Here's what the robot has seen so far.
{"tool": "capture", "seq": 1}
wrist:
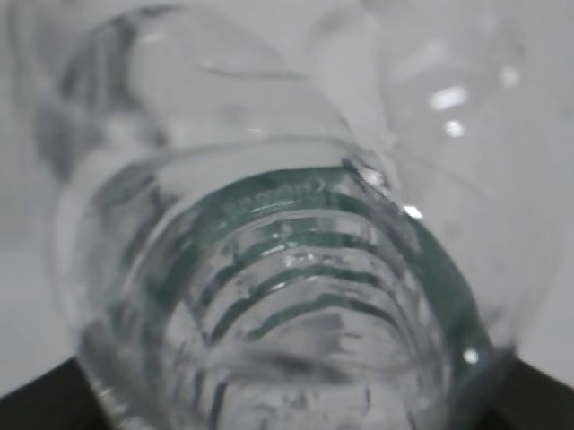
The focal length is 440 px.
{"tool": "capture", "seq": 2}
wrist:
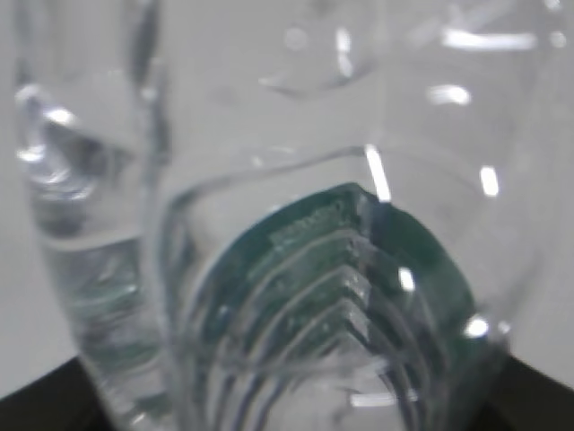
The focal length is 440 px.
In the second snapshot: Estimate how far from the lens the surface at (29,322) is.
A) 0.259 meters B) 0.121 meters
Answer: A) 0.259 meters
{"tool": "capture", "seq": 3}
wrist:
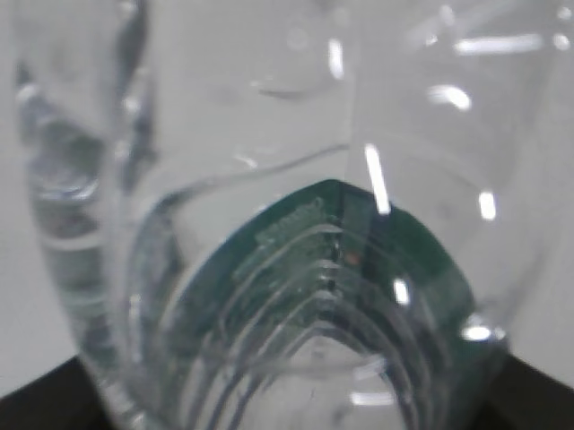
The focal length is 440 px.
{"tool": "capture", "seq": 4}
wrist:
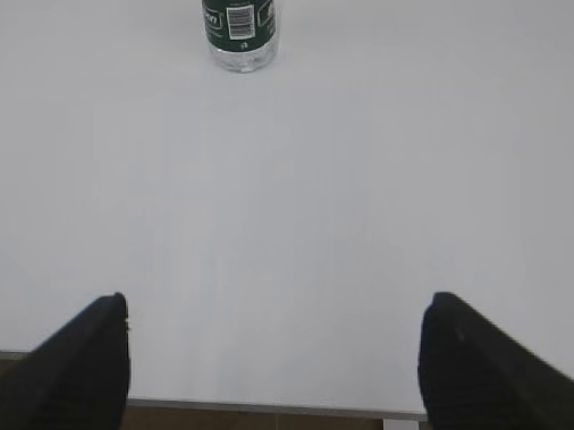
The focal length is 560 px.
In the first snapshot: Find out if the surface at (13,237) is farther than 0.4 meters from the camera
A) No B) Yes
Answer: A) No
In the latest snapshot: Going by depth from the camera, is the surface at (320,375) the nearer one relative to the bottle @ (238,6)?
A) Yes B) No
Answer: A) Yes
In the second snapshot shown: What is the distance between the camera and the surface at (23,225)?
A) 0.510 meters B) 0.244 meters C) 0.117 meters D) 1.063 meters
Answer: B) 0.244 meters
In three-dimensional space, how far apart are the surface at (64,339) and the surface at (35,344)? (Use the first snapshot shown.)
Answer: 0.013 meters
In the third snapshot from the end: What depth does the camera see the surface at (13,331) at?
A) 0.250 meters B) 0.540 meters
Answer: A) 0.250 meters
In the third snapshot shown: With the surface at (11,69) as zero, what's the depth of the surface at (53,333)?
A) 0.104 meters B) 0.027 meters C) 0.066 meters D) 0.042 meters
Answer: C) 0.066 meters
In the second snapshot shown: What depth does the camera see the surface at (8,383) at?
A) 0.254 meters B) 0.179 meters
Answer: A) 0.254 meters
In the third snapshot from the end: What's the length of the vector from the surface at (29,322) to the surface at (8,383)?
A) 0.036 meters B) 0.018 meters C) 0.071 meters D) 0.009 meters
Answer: A) 0.036 meters
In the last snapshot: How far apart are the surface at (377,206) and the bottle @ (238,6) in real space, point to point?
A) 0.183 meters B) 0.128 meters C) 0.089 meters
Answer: A) 0.183 meters
